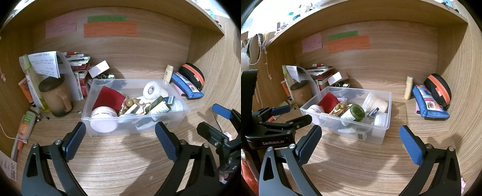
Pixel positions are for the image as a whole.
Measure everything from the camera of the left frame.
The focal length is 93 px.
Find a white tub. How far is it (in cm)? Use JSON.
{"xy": [151, 90], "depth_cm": 27.6}
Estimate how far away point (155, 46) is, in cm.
34.4
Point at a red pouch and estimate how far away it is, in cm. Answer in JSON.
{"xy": [109, 98], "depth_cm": 24.3}
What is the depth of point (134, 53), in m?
0.357
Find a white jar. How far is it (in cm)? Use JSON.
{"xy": [103, 116], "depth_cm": 17.2}
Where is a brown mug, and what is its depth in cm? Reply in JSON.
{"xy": [56, 96], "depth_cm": 20.1}
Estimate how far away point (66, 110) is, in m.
0.244
